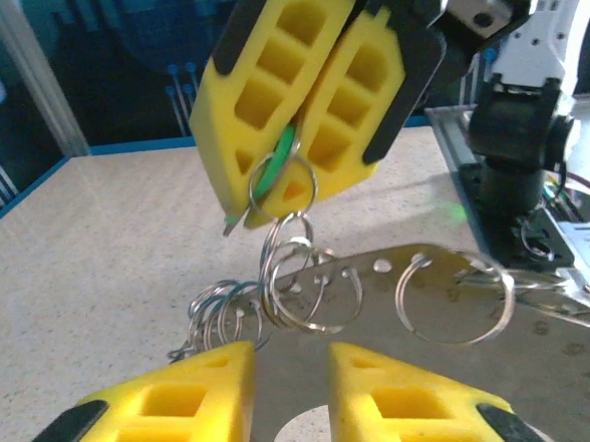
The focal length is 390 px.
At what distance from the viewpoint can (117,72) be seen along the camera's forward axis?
2.415ft

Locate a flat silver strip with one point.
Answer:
(365, 323)

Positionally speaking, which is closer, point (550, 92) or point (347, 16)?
point (347, 16)

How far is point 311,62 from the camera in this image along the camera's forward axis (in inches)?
3.85

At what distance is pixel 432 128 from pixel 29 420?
25.40 inches

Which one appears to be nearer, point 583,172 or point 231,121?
point 231,121

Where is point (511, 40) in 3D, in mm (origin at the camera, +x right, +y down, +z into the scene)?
(196, -164, 355)

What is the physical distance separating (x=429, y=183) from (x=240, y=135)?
0.470m

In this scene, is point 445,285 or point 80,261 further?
point 80,261

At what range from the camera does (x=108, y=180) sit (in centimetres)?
67.6

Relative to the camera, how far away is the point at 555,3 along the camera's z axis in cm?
33.1

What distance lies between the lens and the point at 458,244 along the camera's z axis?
0.427m

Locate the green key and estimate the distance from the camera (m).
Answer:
(282, 154), 0.101 m

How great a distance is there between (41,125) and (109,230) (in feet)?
1.267

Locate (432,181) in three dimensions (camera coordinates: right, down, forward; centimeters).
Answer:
(18.5, -5.3, 52.8)

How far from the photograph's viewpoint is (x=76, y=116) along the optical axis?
803mm

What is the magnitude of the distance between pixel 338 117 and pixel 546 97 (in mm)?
324

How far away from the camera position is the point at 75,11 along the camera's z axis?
67.5 cm

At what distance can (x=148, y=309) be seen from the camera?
1.356 feet
